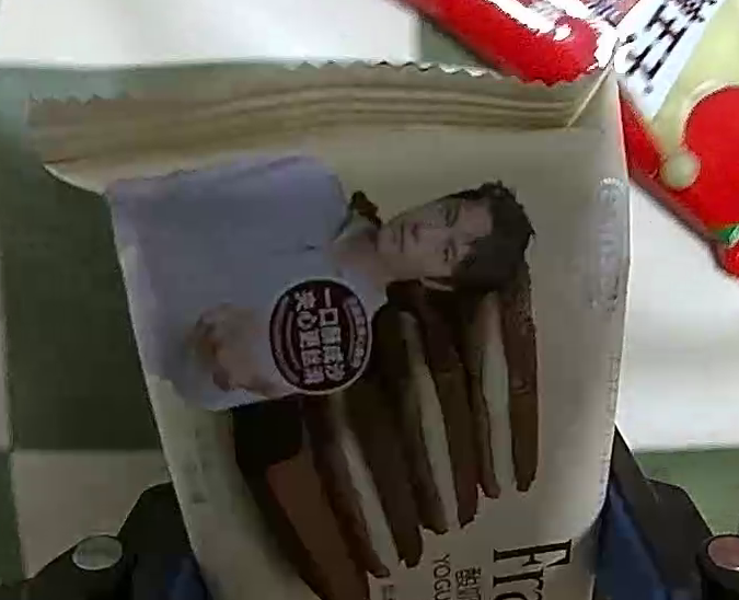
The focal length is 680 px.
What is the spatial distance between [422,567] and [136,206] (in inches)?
2.47

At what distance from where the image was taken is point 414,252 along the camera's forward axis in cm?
7.5

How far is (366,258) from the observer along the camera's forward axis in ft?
0.25

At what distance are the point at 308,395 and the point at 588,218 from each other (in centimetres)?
3.9

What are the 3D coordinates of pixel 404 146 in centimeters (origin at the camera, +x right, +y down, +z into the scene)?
(0.4, -1.7, 7.3)

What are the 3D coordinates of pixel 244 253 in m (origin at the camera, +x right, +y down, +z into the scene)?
(-0.014, -0.005, 0.074)

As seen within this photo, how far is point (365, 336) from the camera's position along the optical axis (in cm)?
7.8

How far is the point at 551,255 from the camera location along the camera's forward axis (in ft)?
0.25

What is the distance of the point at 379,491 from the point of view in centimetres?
8.6

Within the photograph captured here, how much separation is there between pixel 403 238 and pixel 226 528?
0.04 m

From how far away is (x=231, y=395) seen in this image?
7.9cm

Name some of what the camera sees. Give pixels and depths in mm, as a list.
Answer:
- cream cookie packet [374,380]: 79 mm

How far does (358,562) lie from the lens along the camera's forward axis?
0.296ft

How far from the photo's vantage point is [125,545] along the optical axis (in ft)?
0.28
